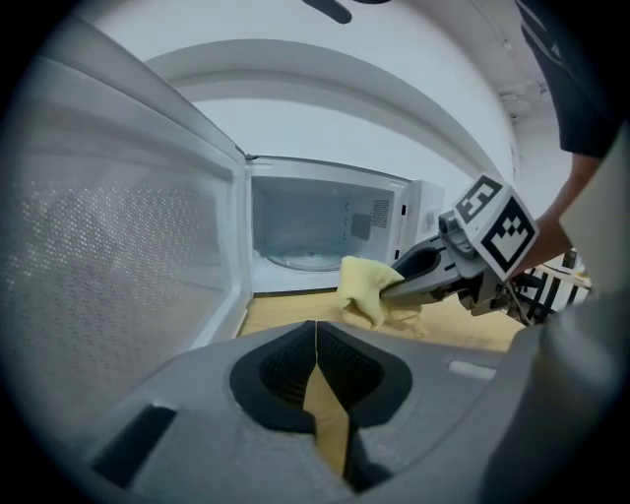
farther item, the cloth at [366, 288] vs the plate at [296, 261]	plate
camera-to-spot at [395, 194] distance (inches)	11.2
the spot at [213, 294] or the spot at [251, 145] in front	spot at [213, 294]
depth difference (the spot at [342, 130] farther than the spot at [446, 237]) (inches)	13.7
